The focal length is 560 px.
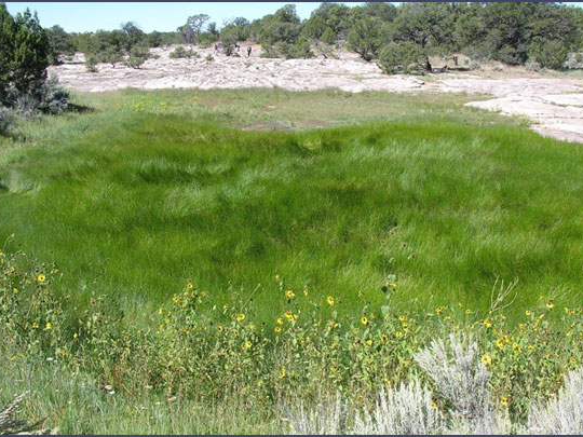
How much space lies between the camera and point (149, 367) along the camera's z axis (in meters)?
3.01

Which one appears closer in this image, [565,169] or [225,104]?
[565,169]

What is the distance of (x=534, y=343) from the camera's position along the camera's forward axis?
2866mm

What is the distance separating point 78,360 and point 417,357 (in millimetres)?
1895

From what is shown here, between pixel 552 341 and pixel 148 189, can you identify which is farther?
pixel 148 189

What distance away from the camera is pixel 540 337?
3.05m

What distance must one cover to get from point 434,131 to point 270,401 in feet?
22.4

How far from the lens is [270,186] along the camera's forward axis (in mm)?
6258

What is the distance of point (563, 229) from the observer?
527 cm

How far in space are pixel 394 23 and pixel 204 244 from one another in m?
44.8

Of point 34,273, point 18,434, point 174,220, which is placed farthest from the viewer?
point 174,220

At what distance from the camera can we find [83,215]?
18.3 ft

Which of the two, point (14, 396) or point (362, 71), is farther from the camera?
point (362, 71)

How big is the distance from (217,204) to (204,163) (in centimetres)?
159

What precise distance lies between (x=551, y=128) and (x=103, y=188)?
9357mm

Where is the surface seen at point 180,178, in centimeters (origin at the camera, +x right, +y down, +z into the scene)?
(-130, -47, 664)

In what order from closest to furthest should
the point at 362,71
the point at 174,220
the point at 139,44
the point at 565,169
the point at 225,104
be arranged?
the point at 174,220
the point at 565,169
the point at 225,104
the point at 362,71
the point at 139,44

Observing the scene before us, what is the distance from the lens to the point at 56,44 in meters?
40.4

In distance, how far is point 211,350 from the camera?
3.26 meters

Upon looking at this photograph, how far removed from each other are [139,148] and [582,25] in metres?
56.0

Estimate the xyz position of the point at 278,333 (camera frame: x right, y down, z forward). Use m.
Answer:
(-0.08, 0.72, 3.54)

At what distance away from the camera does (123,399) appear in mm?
2742

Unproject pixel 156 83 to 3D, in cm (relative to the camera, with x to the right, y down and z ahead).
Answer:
(-603, -601, 2519)
